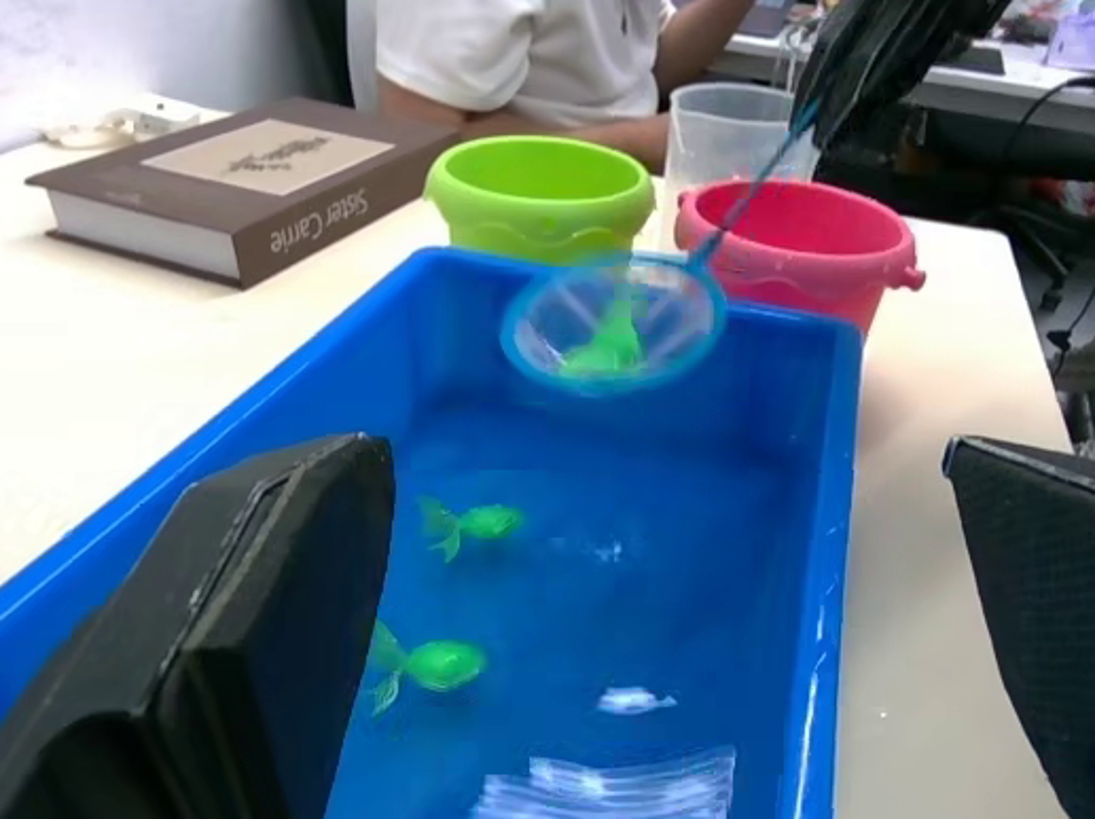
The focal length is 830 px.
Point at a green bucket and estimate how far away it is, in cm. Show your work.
Position in the image: (594, 208)
Edge pixels: (429, 179), (648, 216)
Size in the image = √((648 − 429)² + (216 − 179)²) = 222 px
Actual size ≈ 10.4 cm
Depth = focal length × actual size ÷ size in the image = 830 × 10.4 ÷ 222 = 38.9 cm
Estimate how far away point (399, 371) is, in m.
0.336
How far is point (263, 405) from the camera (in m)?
0.253
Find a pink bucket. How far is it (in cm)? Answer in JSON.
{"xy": [829, 229], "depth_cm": 42.1}
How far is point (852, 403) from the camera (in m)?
0.271
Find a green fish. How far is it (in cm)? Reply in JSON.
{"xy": [483, 523], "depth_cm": 30.7}
